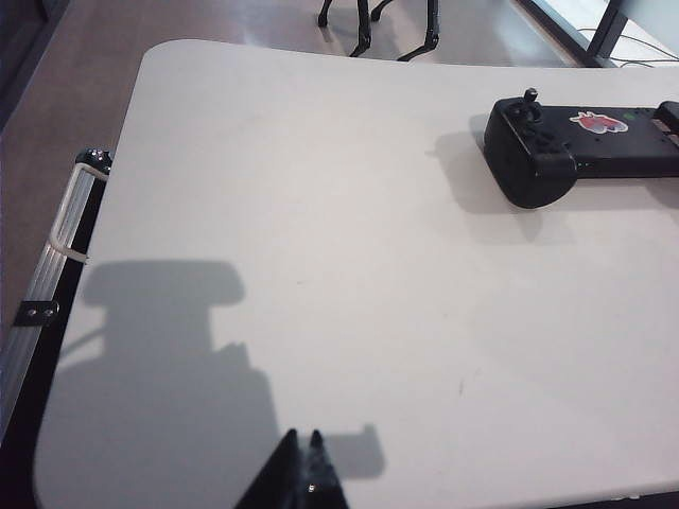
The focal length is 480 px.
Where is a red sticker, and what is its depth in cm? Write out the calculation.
Position in the image: (599, 124)
Edges: (572, 117), (627, 130)
Size in pixels = sqrt((627 - 572)^2 + (130 - 117)^2) = 57 px
Actual size: about 4.7 cm
Depth = focal length * actual size / size in pixels = 480 * 4.7 / 57 = 39.6 cm
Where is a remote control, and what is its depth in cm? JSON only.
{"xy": [541, 147], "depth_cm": 35.9}
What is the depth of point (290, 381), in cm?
25.9
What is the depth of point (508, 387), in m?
0.271
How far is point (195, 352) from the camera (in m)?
0.263
